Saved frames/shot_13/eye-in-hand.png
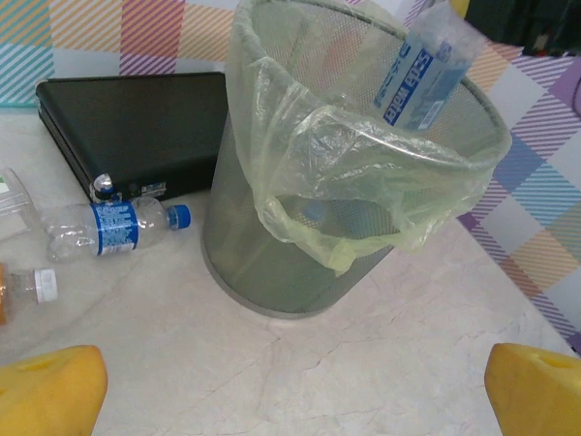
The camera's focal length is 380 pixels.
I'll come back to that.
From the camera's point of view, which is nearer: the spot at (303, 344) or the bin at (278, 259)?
the bin at (278, 259)
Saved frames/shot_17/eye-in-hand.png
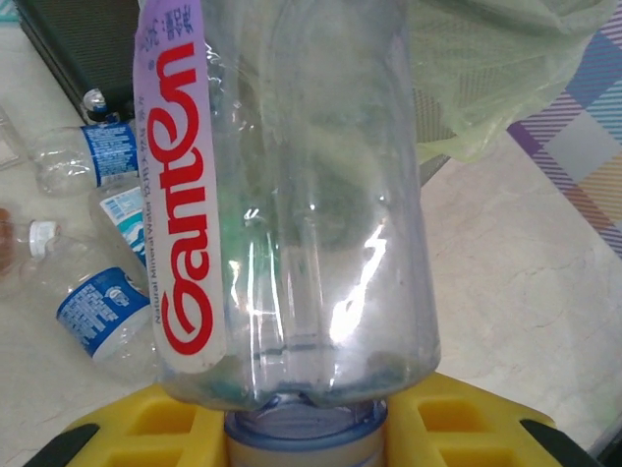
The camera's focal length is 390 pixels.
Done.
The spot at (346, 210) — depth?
roughly 0.061 m
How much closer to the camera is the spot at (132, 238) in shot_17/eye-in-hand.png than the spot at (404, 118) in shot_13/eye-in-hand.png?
0.053 m
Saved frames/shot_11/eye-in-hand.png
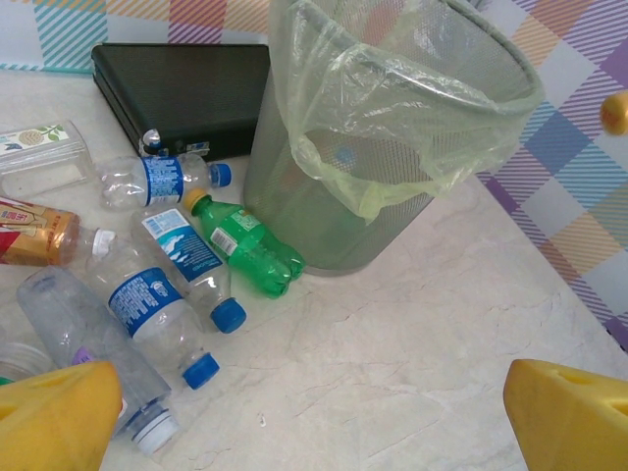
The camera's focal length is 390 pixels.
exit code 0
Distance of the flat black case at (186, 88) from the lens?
roughly 0.527 m
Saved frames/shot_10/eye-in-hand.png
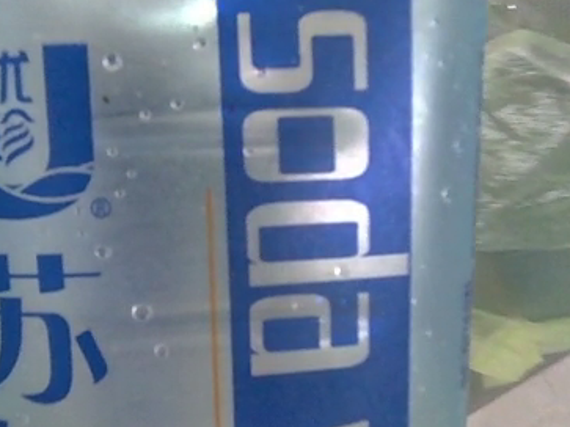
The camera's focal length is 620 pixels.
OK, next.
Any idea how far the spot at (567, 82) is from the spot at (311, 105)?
roughly 0.144 m
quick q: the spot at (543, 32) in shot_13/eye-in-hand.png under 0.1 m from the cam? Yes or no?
no
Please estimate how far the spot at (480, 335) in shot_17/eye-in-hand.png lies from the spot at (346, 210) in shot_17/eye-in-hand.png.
roughly 0.426 m
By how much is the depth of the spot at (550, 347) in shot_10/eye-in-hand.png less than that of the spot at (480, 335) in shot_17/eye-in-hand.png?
0.171 m
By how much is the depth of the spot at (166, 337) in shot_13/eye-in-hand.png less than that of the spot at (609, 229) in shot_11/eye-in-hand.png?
0.277 m
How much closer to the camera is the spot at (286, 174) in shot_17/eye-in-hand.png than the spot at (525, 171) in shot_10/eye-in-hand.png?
0.125 m
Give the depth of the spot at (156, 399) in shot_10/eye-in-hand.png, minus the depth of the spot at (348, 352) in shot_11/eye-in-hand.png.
-0.393 m
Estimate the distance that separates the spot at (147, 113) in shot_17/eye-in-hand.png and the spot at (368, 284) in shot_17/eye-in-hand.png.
roughly 0.044 m
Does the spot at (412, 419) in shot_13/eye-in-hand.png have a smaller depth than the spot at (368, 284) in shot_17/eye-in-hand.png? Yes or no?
no
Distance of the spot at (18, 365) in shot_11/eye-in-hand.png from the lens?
roughly 0.308 m
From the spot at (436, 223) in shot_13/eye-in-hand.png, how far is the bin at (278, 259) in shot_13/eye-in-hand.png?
roughly 0.148 m
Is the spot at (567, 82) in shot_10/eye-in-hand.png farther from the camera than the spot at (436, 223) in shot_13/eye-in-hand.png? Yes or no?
no
